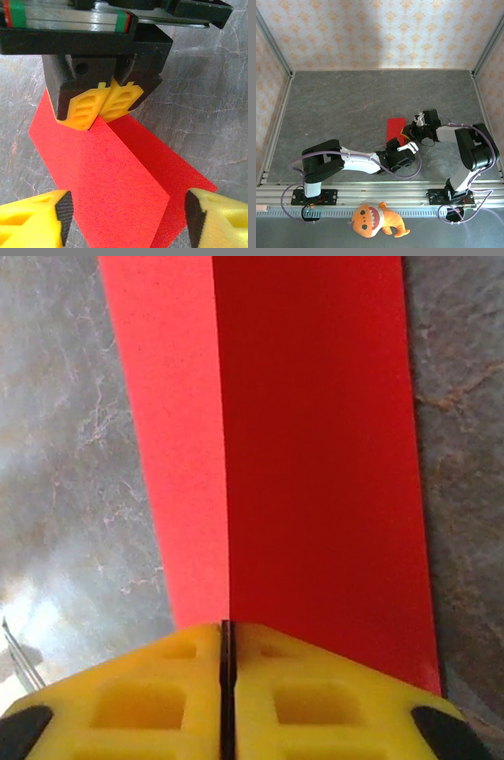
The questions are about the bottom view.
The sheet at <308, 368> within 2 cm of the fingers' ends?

No

